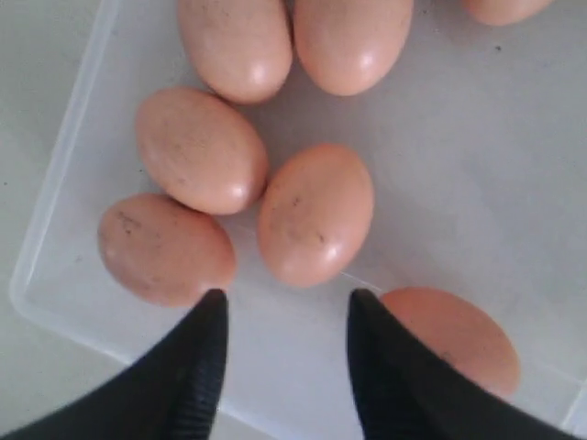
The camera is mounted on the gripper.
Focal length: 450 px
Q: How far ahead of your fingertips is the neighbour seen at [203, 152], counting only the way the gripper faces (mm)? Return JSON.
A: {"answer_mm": 56}
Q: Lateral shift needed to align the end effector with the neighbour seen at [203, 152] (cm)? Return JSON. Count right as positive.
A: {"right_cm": -3.1}
